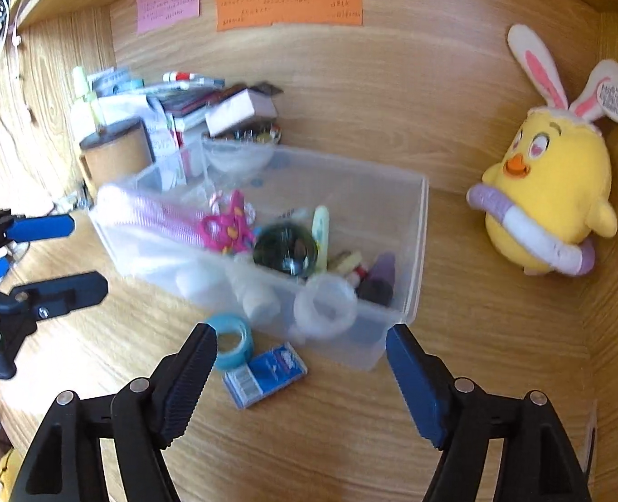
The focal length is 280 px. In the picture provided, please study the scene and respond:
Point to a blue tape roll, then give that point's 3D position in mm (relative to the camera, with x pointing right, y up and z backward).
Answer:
[232, 340], at (-55, -65, -192)

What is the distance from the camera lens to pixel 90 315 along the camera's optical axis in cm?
19.8

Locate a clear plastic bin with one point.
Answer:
(414,238)

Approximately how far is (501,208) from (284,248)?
0.19m

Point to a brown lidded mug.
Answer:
[117, 152]

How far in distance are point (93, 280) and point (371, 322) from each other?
142 mm

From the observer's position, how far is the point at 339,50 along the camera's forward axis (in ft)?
0.94

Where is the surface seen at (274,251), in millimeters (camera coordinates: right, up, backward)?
(-22, 0, -174)

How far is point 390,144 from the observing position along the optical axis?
0.35m

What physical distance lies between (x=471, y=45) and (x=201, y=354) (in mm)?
386

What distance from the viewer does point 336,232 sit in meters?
0.28

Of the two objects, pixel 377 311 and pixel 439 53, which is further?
pixel 439 53

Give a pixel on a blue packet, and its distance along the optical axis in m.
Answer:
[267, 376], 0.167 m

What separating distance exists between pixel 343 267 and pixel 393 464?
14.7 cm

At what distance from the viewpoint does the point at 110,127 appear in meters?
0.27

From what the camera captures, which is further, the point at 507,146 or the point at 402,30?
the point at 507,146

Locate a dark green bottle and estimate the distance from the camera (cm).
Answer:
(285, 247), 17.4 cm

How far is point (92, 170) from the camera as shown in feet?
0.87

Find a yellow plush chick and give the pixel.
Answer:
(550, 175)

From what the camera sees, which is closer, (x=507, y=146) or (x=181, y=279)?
(x=181, y=279)

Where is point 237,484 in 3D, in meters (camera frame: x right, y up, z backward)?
(-0.040, -0.136, -0.117)

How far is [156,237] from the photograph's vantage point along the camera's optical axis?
0.537ft

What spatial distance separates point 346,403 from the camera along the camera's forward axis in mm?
160
